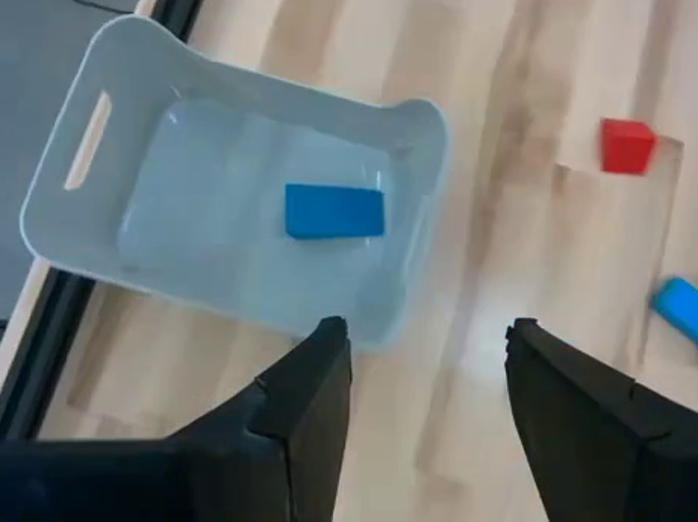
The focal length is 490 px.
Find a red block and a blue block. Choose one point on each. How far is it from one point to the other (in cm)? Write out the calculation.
Red block: pixel (629, 138), depth ~ 33.6 cm
Blue block: pixel (682, 304), depth ~ 31.9 cm
Offset in the image plane ~ 11.6 cm
Depth offset = 33.6 - 31.9 = 1.7 cm
Straight-line distance = sqrt(offset in the image plane**2 + depth offset**2) = sqrt(11.6**2 + 1.7**2) = 11.7 cm
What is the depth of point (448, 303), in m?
0.325
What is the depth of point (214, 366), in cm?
31.0
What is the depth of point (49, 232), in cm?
24.9
